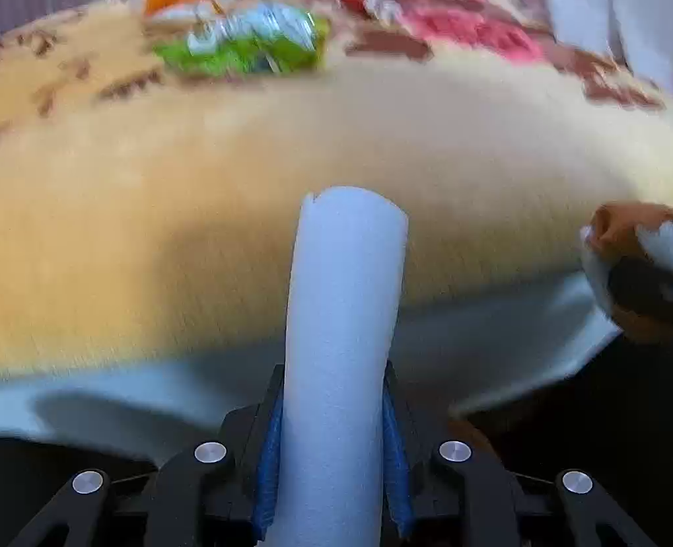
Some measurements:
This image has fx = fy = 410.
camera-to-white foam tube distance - 3.8 in
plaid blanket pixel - Plaid blanket not visible
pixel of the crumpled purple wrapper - Not in this picture
